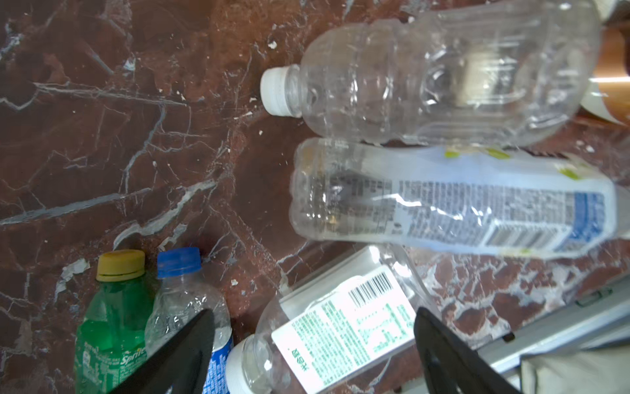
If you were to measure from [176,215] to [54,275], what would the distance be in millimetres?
139

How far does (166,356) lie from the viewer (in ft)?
0.22

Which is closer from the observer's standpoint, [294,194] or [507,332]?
[294,194]

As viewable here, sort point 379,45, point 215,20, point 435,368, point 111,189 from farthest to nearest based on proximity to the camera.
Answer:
point 111,189
point 215,20
point 379,45
point 435,368

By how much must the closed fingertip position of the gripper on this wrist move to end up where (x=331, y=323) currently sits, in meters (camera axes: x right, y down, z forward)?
(0.013, 0.031, 0.058)

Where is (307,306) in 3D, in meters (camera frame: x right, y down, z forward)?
(-0.005, 0.071, 0.153)

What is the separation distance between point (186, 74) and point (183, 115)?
0.103 ft

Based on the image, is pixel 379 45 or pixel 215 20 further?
pixel 215 20

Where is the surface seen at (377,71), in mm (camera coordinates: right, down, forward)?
(32, -59, 112)

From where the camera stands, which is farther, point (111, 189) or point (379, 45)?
point (111, 189)

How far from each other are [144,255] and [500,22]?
28.0 cm

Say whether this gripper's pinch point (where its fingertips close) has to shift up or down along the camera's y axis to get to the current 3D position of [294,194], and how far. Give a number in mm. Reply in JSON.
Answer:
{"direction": "up", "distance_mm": 52}

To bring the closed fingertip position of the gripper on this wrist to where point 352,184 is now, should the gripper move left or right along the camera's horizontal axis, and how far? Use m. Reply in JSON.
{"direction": "right", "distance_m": 0.022}

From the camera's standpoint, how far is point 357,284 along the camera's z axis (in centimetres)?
14.8

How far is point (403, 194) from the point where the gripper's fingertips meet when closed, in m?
0.08

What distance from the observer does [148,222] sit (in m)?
0.20

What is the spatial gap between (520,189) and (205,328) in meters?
0.16

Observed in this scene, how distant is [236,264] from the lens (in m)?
0.20

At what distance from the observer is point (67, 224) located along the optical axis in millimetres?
206

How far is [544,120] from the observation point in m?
0.10

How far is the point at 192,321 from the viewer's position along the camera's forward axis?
0.08 metres

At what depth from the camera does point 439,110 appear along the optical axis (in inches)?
4.21

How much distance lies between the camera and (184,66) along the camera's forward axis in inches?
7.24

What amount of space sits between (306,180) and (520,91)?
0.336ft

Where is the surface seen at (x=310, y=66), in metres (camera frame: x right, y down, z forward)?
(-0.002, -0.069, 0.125)

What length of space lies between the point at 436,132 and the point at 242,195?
149 mm

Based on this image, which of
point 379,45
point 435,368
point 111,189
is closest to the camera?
point 435,368
